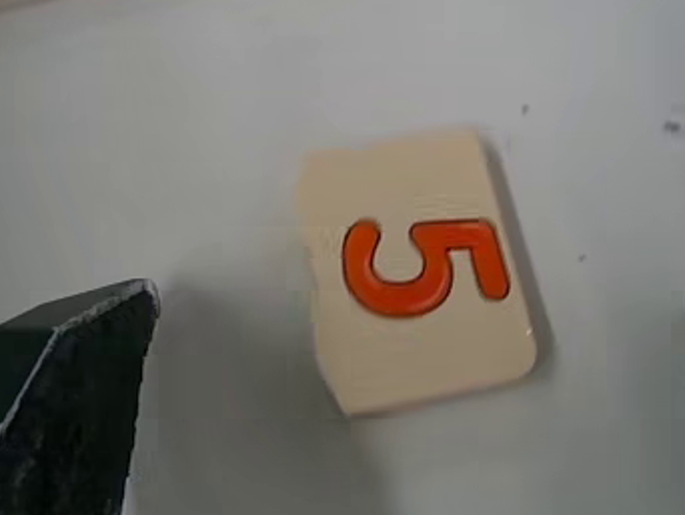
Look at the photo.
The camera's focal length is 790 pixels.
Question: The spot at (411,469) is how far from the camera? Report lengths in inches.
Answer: 3.8 in

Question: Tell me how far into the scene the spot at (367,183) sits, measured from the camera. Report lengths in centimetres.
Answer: 11.0 cm

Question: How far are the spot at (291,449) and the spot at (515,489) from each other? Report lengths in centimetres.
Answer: 2.8 cm

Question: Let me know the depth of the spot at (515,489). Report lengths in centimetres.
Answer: 9.6 cm

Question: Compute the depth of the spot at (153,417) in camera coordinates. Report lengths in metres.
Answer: 0.100 m

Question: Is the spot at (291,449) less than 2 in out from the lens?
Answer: no

